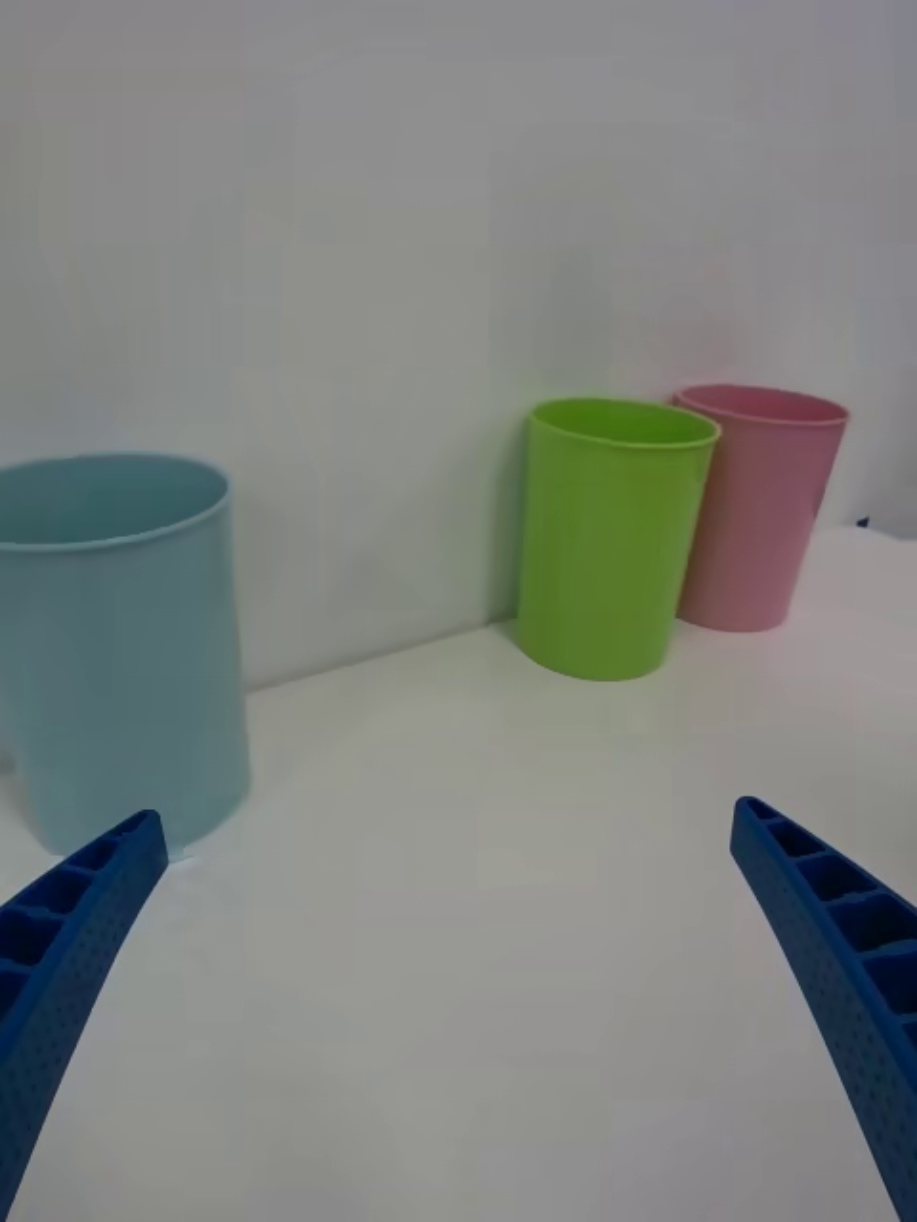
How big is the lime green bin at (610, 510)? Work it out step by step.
Physical span ≈ 26.2 cm
Edges: (563, 673), (630, 401)
Span in pixels = √((630 - 563)² + (673 - 401)²) = 280 px
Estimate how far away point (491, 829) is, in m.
0.520
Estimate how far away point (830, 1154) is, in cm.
33.5
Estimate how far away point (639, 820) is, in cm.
53.0
